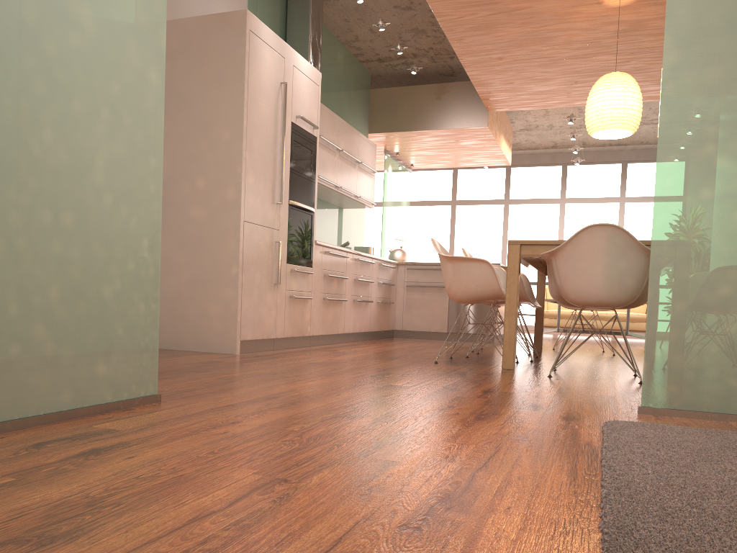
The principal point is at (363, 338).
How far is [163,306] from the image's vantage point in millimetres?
4483

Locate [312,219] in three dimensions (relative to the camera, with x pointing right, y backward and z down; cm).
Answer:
(-42, -528, -98)

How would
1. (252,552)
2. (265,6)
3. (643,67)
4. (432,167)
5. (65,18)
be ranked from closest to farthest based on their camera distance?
(252,552)
(65,18)
(265,6)
(643,67)
(432,167)

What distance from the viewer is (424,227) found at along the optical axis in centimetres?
1264

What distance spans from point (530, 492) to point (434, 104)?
7505 millimetres

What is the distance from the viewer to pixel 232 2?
208 inches

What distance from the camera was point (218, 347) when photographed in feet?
14.2

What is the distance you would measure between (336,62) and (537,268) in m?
3.82

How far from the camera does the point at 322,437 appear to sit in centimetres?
174

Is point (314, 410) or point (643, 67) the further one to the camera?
point (643, 67)

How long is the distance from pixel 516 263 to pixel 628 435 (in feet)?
7.40

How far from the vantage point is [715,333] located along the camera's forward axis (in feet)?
7.58

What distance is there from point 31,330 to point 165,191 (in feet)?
9.69

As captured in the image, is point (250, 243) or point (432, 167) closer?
point (250, 243)

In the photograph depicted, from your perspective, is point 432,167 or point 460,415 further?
point 432,167

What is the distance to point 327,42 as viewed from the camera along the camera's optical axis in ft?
23.0

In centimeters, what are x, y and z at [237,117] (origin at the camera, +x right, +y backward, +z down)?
(-84, -423, -147)

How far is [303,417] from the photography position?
2.02 metres

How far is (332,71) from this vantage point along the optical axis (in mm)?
7183

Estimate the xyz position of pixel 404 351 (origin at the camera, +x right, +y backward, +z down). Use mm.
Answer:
(343, -5320, 107)

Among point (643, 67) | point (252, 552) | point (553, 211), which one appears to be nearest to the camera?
point (252, 552)

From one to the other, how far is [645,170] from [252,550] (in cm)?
1195

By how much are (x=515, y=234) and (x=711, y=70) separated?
9931mm
